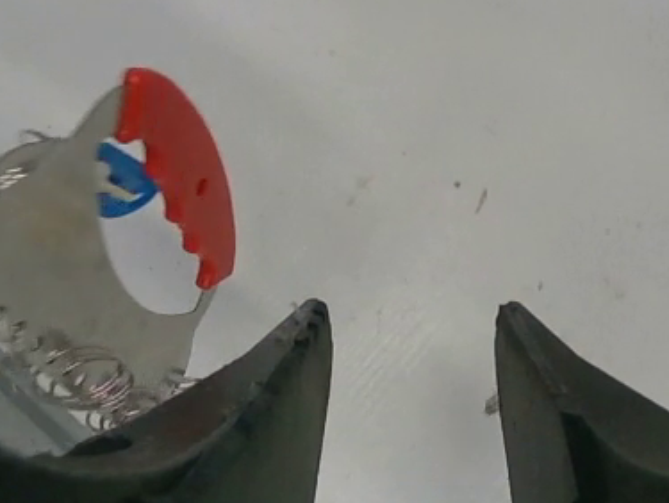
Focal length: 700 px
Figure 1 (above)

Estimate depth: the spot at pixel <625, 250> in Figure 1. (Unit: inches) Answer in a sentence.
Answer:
Relative to the camera, the spot at pixel <625, 250> in Figure 1 sits at a depth of 14.2 inches.
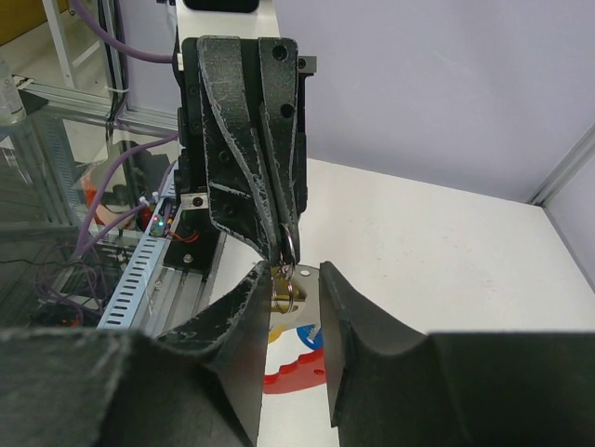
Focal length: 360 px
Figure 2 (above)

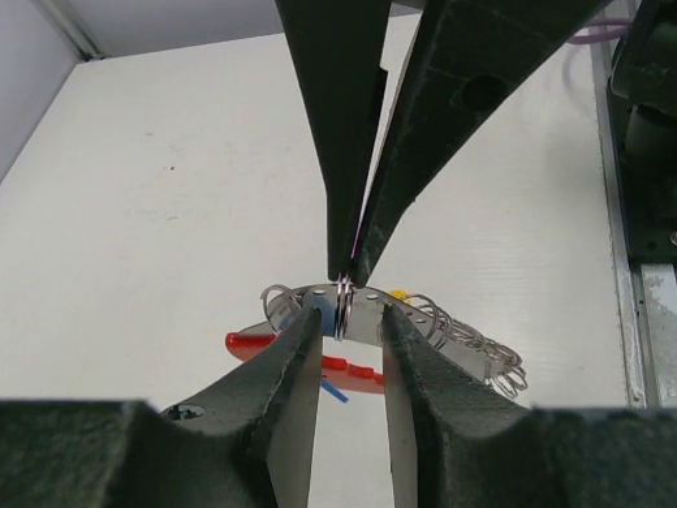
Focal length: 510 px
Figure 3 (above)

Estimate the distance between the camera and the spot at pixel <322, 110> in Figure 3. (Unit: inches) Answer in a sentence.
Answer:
Along the camera's viewing axis, the spot at pixel <322, 110> in Figure 3 is 3.9 inches out.
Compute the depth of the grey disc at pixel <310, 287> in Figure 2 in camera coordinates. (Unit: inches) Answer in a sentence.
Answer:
The grey disc at pixel <310, 287> in Figure 2 is at a depth of 6.2 inches.
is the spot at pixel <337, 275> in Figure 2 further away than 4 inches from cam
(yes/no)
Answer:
yes
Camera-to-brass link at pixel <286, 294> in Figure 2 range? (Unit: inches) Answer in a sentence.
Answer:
From where the picture was taken, the brass link at pixel <286, 294> in Figure 2 is about 6.2 inches away.
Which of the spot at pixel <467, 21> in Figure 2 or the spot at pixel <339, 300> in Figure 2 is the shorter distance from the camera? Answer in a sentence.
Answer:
In the depth comparison of the spot at pixel <467, 21> in Figure 2 and the spot at pixel <339, 300> in Figure 2, the closer one is the spot at pixel <339, 300> in Figure 2.
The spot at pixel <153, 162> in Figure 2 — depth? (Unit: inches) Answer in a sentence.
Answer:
Seen from the camera, the spot at pixel <153, 162> in Figure 2 lies at a depth of 29.1 inches.
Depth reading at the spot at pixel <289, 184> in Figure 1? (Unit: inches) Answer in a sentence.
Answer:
The spot at pixel <289, 184> in Figure 1 is at a depth of 16.0 inches.
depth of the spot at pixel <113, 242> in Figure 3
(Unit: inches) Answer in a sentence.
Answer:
The spot at pixel <113, 242> in Figure 3 lies at roughly 21.5 inches from the camera.
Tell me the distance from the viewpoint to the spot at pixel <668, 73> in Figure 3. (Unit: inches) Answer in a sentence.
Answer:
Relative to the camera, the spot at pixel <668, 73> in Figure 3 sits at a depth of 12.1 inches.
